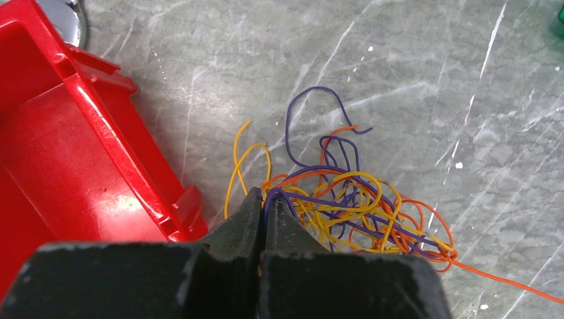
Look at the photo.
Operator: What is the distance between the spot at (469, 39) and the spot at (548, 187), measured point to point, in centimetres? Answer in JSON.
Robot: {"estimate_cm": 15.8}
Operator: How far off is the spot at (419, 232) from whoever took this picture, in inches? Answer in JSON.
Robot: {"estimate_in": 9.9}
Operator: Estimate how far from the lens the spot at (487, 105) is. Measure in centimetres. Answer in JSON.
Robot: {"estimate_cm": 24.6}
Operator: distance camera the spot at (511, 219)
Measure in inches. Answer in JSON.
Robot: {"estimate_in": 10.4}
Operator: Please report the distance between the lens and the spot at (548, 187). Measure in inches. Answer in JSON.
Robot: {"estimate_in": 10.4}
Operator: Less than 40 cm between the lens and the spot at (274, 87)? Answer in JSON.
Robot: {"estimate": true}
